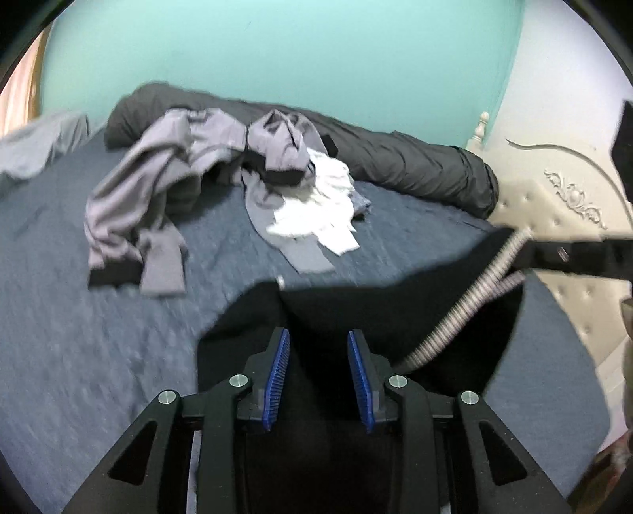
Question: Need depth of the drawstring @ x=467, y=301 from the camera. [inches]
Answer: 4

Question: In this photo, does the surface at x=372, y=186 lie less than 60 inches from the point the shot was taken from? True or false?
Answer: true

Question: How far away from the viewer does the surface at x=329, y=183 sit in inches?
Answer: 24

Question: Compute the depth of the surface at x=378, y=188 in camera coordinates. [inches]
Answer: 35

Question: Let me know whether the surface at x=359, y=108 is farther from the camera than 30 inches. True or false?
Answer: true

